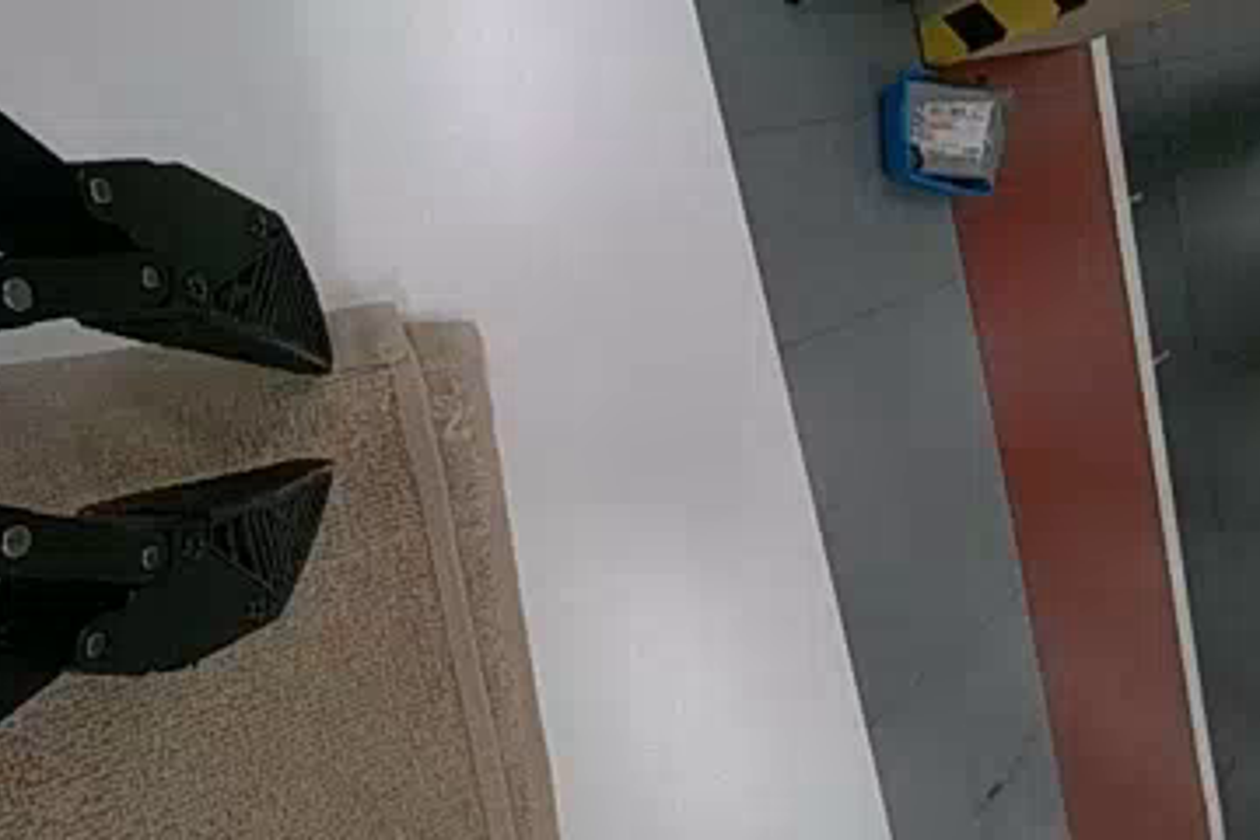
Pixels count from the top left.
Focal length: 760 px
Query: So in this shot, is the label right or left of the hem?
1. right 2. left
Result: 1
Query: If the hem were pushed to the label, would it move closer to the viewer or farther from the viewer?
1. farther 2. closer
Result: 1
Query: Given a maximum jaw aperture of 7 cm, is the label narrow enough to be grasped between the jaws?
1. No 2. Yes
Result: 1
